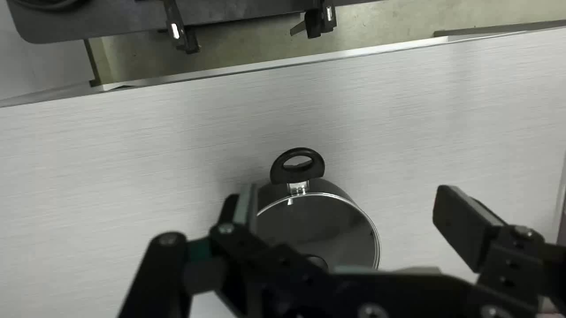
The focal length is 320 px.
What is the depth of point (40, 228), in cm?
57.0
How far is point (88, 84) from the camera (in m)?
1.369
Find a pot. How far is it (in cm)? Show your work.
Position in the image: (311, 217)
Endpoints: (265, 185), (378, 236)
Size in the image = √((378 − 265)² + (236 − 185)²) = 124 px
Actual size ≈ 21.4 cm
Distance from the camera = focal length × actual size ÷ size in the image = 320 × 21.4 ÷ 124 = 55.2 cm
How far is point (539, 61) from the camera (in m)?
0.598
